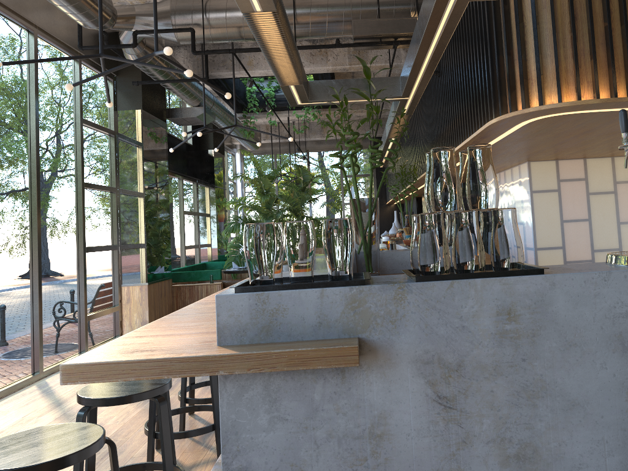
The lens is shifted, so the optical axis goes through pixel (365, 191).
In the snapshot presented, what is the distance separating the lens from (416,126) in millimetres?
7993

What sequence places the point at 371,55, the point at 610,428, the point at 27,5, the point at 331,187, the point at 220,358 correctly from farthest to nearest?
the point at 331,187 → the point at 371,55 → the point at 27,5 → the point at 610,428 → the point at 220,358

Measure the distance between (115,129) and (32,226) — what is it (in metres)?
2.43

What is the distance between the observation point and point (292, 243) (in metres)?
1.72

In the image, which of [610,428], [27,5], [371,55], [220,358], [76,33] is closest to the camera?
[220,358]

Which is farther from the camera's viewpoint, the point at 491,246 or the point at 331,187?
the point at 331,187

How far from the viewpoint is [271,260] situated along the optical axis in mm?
1688

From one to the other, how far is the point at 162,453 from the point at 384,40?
4453mm

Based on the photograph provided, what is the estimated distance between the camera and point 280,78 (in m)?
3.33

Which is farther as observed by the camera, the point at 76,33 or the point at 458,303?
the point at 76,33

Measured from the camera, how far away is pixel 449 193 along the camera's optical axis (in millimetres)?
1711

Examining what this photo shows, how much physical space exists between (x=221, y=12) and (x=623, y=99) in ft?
13.9

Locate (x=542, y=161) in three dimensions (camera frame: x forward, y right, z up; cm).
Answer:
(624, 202, 35)

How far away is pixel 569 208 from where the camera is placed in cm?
621

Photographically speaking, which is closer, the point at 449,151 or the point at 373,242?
the point at 449,151

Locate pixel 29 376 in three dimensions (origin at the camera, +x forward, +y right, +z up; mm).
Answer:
(5535, -3415, -1880)

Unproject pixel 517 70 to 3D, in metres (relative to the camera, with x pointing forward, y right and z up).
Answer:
(3.53, 0.98, 0.79)

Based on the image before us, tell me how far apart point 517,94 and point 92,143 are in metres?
5.92

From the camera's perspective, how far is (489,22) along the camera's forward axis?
3.76 meters

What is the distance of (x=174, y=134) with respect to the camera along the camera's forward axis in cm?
1043

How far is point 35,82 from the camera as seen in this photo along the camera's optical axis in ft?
19.3

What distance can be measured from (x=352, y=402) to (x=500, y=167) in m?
5.54

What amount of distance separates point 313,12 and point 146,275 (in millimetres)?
4443
